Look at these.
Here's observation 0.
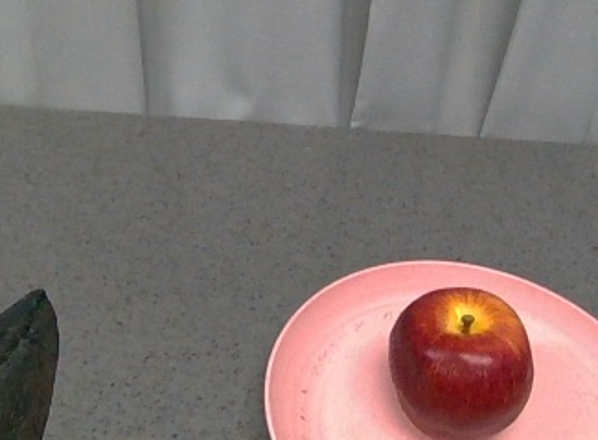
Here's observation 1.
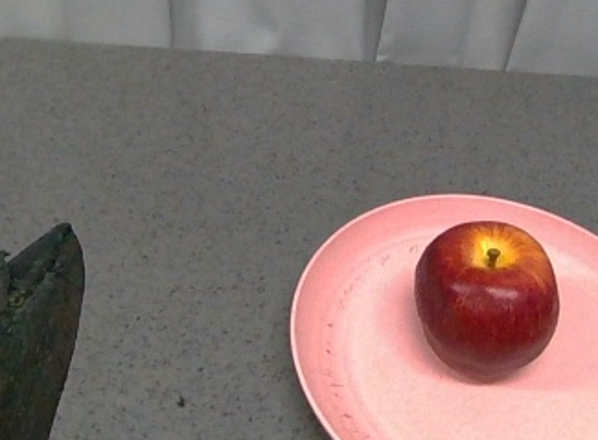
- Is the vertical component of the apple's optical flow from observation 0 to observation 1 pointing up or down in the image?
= up
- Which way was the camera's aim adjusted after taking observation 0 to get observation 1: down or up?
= down
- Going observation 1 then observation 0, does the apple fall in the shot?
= yes
